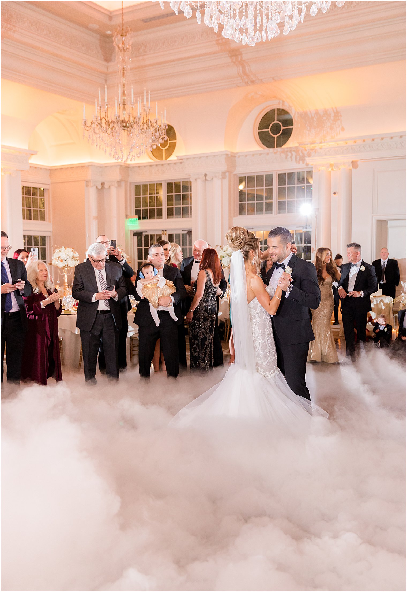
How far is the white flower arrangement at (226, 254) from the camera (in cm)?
842.2
